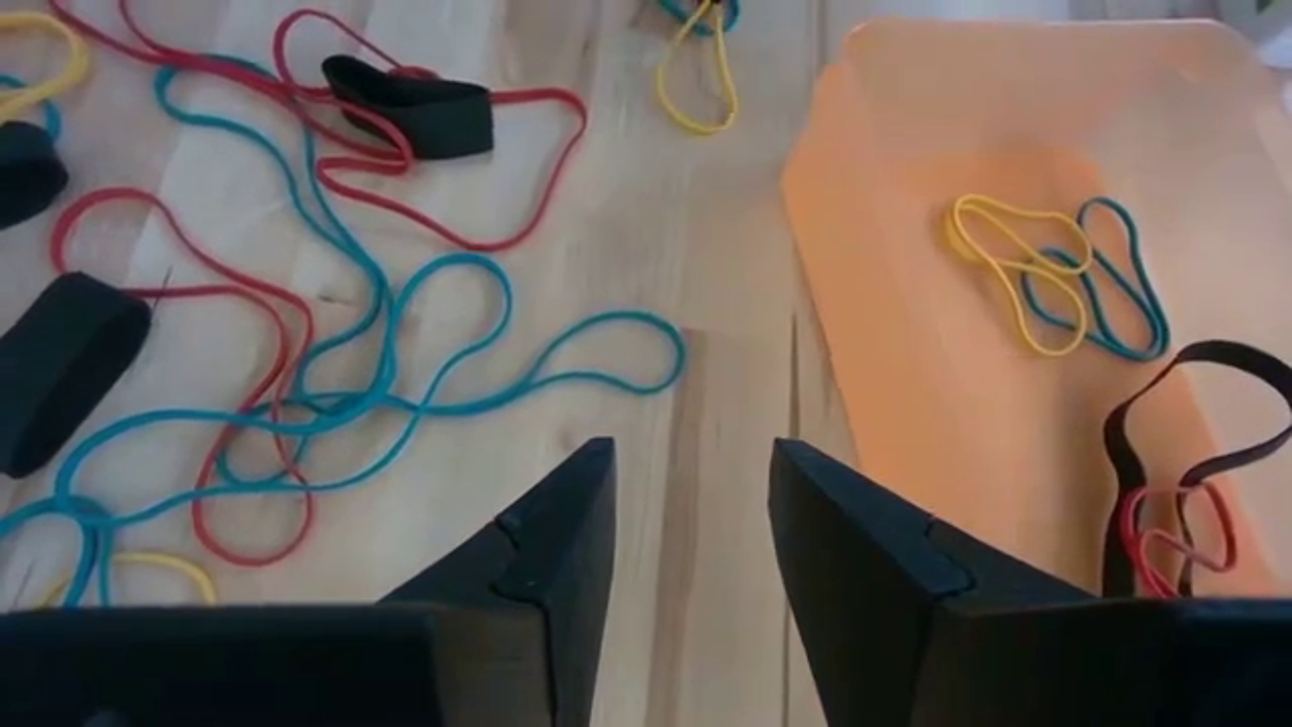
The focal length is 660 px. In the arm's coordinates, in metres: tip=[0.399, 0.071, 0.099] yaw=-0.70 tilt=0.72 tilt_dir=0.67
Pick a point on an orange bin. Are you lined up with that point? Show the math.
Orange bin: pixel (1042, 118)
Going straight down, the gripper lands at: (618, 532)
Gap right in the picture ≈ 0.180 m
Gap up in the picture ≈ 0.175 m
Picture right, in the arm's axes = (cos(yaw), sin(yaw)) = (cos(-0.70), sin(-0.70)) = (0.765, -0.644)
Picture up, in the arm's axes = (-sin(yaw), cos(yaw)) = (0.644, 0.765)
Move = gap right × picture right + gap up × picture up = 0.180 × (0.765, -0.644) + 0.175 × (0.644, 0.765) = (0.250, 0.018) m
New position = tip + move = (0.399, 0.071) + (0.250, 0.018) = (0.649, 0.089) m
Distance to move = √(0.250² + 0.018²) = 0.251 m
Lined up (within 0.02 m)? 0.251 ≥ 0.02, so no
